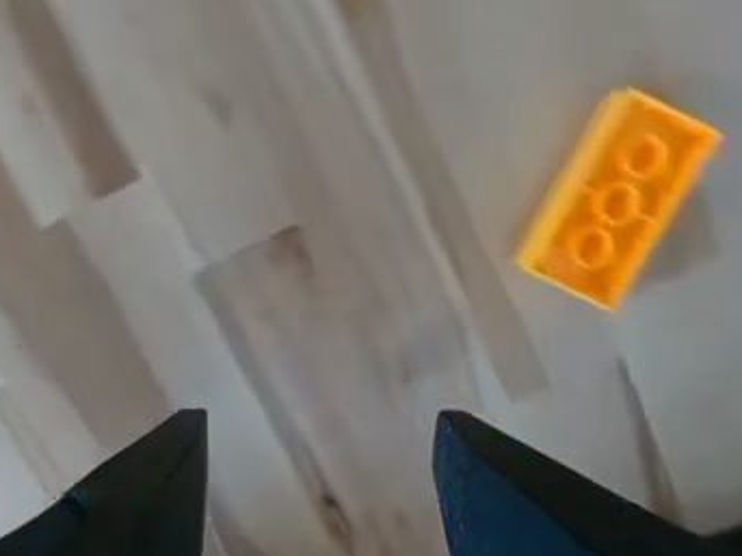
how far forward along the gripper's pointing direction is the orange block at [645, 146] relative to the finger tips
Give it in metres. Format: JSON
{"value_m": 0.132}
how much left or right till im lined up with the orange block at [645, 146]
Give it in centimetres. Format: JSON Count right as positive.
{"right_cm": 11.0}
